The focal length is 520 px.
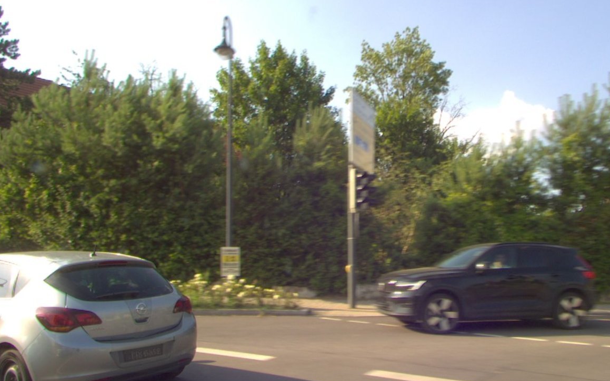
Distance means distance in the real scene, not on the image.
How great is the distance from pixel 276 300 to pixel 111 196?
700 cm

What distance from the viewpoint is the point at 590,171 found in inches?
584

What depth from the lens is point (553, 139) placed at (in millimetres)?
14925

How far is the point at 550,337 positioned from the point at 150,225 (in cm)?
1213

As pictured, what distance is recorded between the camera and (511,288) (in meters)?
9.04

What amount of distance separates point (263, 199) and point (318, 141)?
89.8 inches

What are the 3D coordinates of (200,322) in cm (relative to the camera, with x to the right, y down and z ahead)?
(-106, 130, 533)

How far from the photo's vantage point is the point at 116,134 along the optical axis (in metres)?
15.3

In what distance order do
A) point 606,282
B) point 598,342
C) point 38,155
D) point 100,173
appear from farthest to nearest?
1. point 38,155
2. point 100,173
3. point 606,282
4. point 598,342

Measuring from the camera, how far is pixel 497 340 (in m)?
7.93

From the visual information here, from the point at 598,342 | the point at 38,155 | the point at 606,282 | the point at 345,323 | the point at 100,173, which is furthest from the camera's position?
the point at 38,155

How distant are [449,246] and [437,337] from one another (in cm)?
630

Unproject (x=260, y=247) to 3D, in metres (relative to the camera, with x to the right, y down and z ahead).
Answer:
(-1.25, 1.58, 14.90)

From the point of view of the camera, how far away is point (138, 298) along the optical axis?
16.0 feet

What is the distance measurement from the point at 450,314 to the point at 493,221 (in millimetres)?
6167

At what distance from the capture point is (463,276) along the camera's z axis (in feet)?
29.3

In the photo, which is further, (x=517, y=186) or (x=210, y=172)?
(x=210, y=172)

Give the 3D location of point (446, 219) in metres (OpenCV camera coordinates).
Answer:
(4.09, 0.78, 14.57)

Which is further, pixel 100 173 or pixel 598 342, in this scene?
pixel 100 173

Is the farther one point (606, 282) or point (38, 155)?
point (38, 155)

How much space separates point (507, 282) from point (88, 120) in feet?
43.3

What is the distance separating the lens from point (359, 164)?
13151 millimetres

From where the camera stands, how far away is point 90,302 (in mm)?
4587
